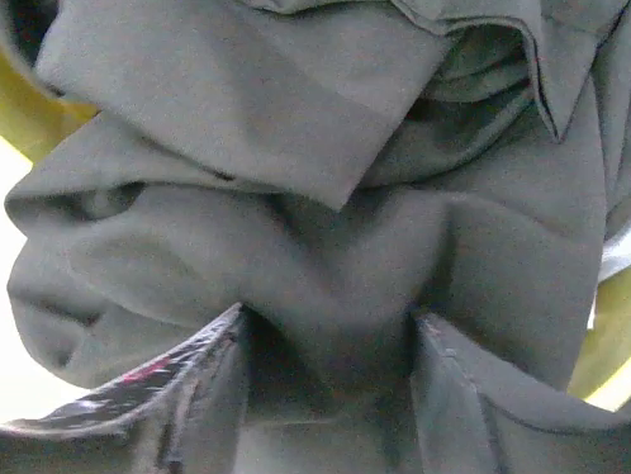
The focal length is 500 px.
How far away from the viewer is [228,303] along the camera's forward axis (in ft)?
0.415

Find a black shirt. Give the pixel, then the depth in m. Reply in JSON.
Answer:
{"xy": [319, 185], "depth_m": 0.122}

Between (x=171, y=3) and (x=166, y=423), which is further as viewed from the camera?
(x=171, y=3)

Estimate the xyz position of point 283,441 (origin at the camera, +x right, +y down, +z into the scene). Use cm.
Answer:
(-1.0, 6.2, 15.0)

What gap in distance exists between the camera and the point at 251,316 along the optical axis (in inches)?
5.37

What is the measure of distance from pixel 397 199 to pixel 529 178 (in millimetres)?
39

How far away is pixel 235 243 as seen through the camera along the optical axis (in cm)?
12.5

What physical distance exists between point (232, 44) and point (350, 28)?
30 millimetres

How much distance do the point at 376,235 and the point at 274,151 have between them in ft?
0.114

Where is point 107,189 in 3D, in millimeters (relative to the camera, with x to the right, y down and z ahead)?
(-54, -12, 132)

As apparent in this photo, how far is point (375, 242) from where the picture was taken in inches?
5.18

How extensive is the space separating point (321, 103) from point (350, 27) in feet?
0.070

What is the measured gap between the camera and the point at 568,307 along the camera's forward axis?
133 millimetres

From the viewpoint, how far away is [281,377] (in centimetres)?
13.3

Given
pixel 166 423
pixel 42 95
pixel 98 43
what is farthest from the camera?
pixel 42 95

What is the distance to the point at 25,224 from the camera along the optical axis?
0.448ft

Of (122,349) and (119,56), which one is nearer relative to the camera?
(119,56)

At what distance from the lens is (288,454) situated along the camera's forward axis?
0.151 metres
